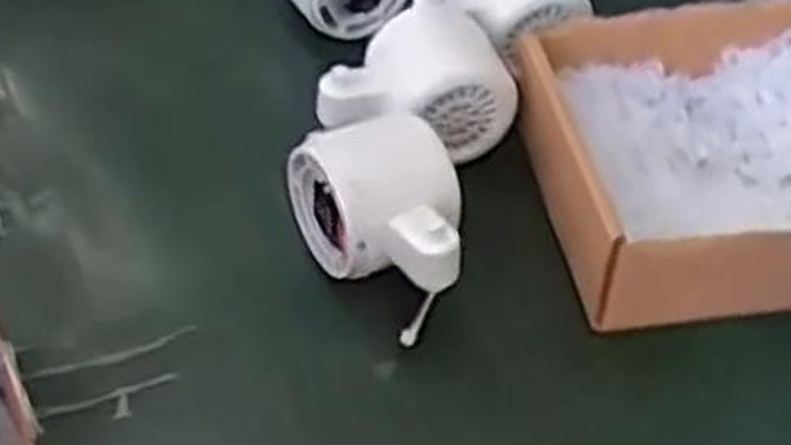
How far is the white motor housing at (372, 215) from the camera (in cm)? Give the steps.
Endpoints: (404, 112), (405, 347)
True size ≈ 9.4 cm
Apparent size = √((405 - 404)² + (347 - 112)²) = 235 px
Focal length ≈ 1190 px
Distance from the camera = focal length · true size / apparent size = 1190 · 9.4 / 235 = 47.6 cm
